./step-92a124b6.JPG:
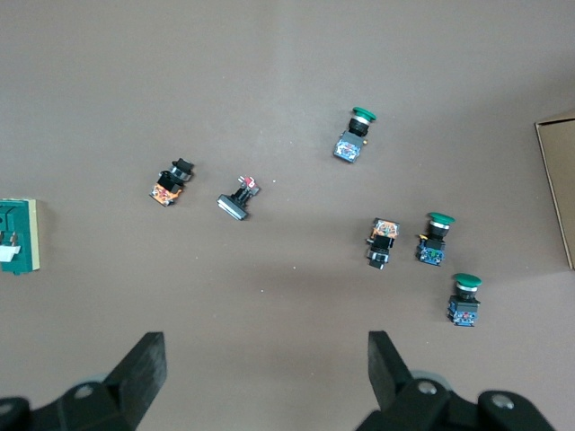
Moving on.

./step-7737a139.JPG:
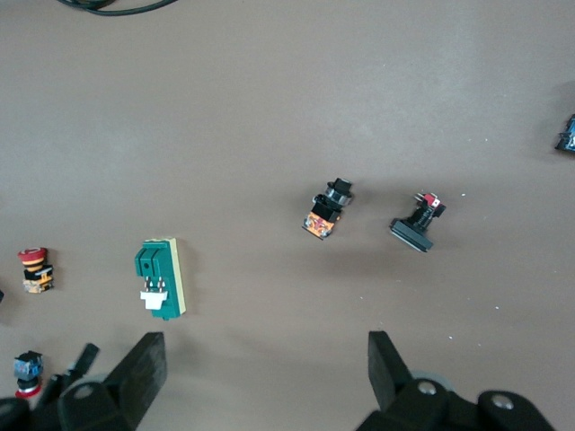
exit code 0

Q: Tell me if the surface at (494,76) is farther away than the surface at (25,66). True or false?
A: false
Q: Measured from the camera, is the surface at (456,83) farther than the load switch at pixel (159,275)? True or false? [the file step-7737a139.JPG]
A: false
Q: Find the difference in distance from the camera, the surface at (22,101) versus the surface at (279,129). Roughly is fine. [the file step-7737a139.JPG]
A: ~11 cm
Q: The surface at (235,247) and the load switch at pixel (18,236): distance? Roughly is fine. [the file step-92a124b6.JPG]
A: ~35 cm
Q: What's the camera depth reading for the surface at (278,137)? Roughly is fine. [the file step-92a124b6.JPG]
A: ~55 cm
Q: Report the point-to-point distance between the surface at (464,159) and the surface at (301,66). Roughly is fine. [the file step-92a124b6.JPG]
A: ~29 cm
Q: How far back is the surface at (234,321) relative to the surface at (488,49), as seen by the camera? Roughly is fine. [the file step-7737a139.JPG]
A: ~15 cm
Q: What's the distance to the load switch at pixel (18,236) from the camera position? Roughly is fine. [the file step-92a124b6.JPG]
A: ~55 cm
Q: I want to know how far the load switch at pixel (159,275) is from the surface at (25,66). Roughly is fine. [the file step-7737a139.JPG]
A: ~40 cm
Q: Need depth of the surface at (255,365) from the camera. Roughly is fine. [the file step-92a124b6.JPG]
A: ~60 cm
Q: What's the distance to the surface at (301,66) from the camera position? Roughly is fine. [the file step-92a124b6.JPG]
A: ~53 cm
